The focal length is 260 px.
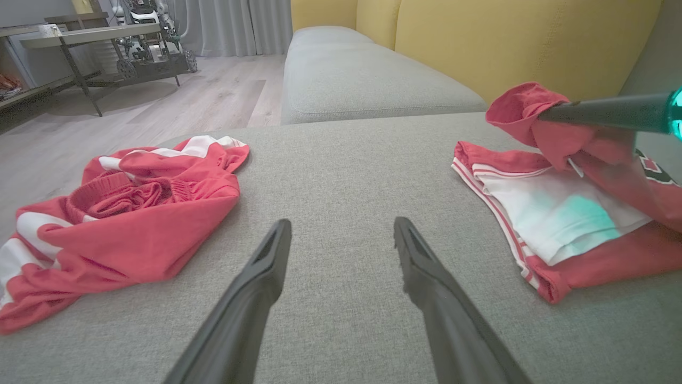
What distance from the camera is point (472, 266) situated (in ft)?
0.683

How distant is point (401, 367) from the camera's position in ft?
0.534

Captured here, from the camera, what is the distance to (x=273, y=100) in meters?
1.782

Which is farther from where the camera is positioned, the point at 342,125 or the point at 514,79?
the point at 514,79

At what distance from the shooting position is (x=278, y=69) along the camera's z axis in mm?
2622

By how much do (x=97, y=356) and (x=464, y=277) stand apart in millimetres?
265

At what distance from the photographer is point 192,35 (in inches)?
124.10

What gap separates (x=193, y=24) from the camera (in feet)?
10.111

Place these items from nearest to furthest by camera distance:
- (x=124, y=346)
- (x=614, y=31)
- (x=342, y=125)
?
(x=124, y=346)
(x=342, y=125)
(x=614, y=31)

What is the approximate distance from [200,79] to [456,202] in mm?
2704

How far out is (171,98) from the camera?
1857 millimetres

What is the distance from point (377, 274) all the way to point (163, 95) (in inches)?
93.06

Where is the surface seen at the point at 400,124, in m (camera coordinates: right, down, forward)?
(0.099, -0.132, 0.431)

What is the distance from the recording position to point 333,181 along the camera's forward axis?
0.963 feet

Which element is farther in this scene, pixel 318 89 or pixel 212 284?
pixel 318 89

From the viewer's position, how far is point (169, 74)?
88.89 inches

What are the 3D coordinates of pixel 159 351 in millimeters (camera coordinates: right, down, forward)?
(-119, 98, 166)

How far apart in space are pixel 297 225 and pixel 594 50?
0.794 meters

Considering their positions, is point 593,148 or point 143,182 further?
point 143,182

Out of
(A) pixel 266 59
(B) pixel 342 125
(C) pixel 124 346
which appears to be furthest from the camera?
(A) pixel 266 59

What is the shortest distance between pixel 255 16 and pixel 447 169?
3.767m

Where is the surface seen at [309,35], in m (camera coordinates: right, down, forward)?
(-0.224, -1.189, 1.822)

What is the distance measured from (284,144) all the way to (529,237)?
0.313 meters
